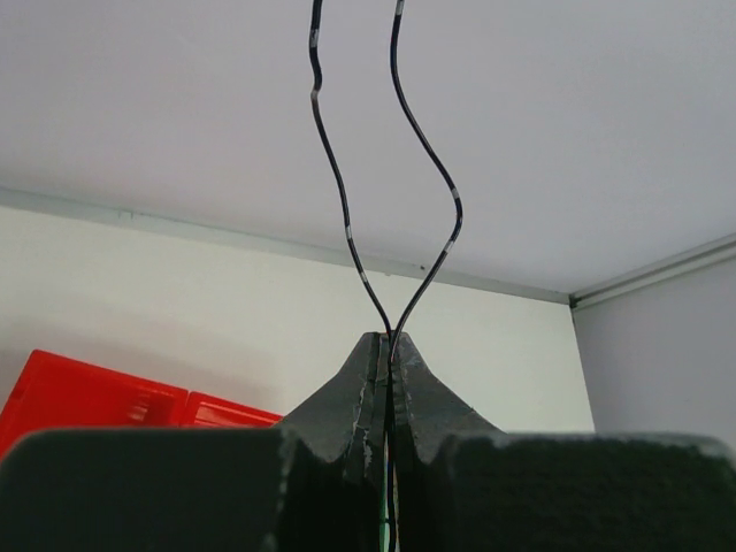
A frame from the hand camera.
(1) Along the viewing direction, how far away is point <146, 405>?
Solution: 16.5 inches
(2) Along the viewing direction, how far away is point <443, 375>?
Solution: 26.9 inches
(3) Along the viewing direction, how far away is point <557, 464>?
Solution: 1.2 inches
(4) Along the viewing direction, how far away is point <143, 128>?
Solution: 16.6 inches
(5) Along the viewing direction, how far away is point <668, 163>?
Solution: 20.1 inches
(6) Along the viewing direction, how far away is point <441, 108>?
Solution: 16.6 inches
